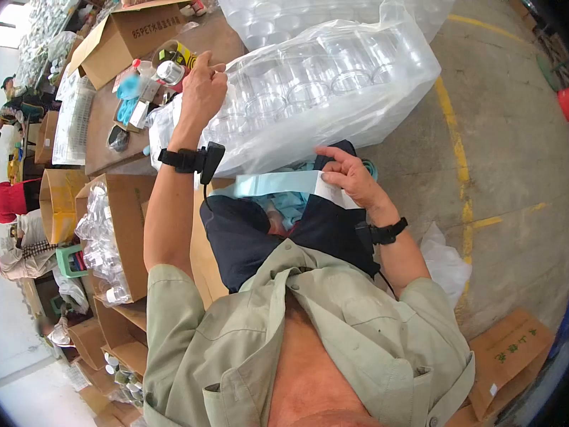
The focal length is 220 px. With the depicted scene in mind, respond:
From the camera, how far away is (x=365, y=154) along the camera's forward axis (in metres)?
0.985

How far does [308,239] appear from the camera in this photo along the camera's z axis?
0.576m

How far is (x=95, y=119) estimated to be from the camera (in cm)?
88.2

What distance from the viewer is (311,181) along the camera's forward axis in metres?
0.415

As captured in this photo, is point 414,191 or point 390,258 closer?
point 390,258

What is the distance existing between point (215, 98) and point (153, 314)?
0.326m

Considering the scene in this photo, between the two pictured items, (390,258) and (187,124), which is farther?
(390,258)

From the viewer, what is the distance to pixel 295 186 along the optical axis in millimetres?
427

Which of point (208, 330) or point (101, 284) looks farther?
point (101, 284)

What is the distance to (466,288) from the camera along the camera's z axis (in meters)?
0.872

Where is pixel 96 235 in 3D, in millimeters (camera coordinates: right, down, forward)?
(-844, 106, 711)

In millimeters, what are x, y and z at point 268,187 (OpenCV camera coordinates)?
(-33, -56, 464)

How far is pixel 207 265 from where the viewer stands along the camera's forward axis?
0.936 m

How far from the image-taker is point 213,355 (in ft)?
0.671

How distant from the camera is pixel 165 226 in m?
0.297

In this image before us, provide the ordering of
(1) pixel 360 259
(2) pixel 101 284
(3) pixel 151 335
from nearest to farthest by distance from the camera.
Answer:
1. (3) pixel 151 335
2. (1) pixel 360 259
3. (2) pixel 101 284

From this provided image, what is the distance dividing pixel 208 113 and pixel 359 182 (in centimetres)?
28.3

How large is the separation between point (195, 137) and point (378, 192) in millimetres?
338

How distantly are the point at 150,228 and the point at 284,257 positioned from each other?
0.274 metres

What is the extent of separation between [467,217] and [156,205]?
129.3 centimetres

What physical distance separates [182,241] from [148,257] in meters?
0.067

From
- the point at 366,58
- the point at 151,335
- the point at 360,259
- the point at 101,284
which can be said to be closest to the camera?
the point at 151,335

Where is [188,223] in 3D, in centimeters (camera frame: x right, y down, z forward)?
(-16.0, 1.7, 33.9)
